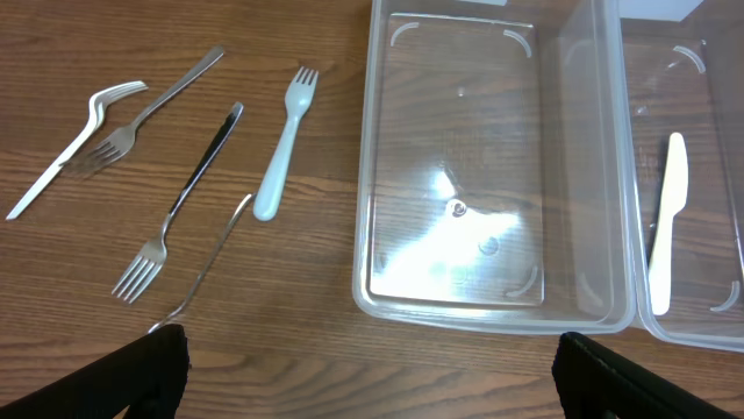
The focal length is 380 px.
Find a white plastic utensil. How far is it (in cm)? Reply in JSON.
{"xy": [678, 172], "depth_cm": 36.3}
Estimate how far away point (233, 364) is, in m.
0.316
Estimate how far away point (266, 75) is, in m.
0.378
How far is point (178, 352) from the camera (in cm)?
9.1
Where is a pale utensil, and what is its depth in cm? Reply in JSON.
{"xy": [109, 94], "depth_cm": 35.9}
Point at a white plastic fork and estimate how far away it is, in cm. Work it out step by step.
Location: (298, 98)
Edge pixels: (260, 219), (307, 69)
Size in pixels = √((307 - 260)² + (219 - 69)²) = 157 px
True size ≈ 15.8 cm
Distance = focal length · true size / size in pixels = 380 · 15.8 / 157 = 38.2 cm
